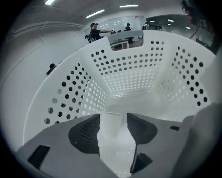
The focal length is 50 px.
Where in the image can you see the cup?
(111, 134)

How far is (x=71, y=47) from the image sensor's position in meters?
2.046

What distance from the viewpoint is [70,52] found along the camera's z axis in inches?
79.33

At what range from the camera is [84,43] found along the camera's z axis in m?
3.083

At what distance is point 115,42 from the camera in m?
1.231
